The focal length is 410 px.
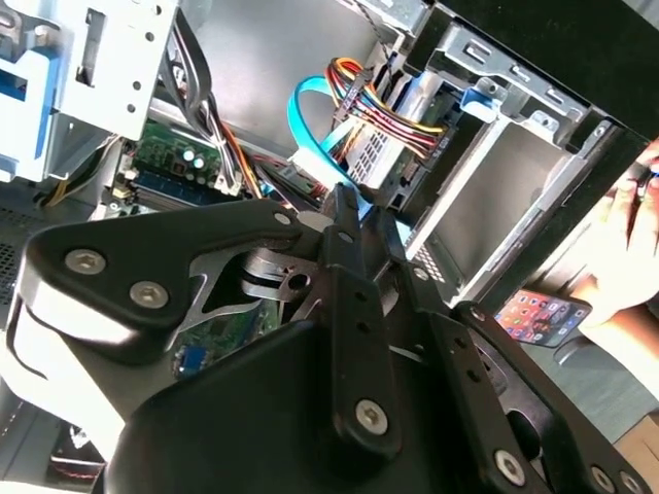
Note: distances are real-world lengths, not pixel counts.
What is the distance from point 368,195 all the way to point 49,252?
0.117 m

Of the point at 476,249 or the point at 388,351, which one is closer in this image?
the point at 388,351

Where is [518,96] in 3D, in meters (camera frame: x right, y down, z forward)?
(0.091, -0.071, 0.193)

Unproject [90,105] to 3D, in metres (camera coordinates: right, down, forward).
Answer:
(-0.098, -0.057, 0.166)

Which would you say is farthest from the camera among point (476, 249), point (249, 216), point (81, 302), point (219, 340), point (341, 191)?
point (219, 340)

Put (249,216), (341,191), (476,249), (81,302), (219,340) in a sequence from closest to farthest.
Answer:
1. (81,302)
2. (249,216)
3. (341,191)
4. (476,249)
5. (219,340)

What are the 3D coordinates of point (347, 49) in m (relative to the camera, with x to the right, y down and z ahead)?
(0.015, -0.153, 0.318)

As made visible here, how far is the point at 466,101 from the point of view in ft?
0.615

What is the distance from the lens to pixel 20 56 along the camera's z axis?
0.488 feet

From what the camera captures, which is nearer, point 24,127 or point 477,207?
point 24,127

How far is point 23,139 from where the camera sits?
16.2cm

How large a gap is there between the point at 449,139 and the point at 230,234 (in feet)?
0.445

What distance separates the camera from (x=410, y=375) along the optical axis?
0.287 feet

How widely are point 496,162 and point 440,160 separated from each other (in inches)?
4.05

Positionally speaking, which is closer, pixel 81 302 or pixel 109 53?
pixel 81 302

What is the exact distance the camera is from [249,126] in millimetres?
341

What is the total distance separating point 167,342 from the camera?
70mm

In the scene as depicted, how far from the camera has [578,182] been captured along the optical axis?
204mm

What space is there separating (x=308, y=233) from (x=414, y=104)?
0.415ft

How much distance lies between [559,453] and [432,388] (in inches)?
1.21

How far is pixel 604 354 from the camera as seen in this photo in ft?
2.516

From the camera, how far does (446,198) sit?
0.221m

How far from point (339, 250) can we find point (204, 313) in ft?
0.125
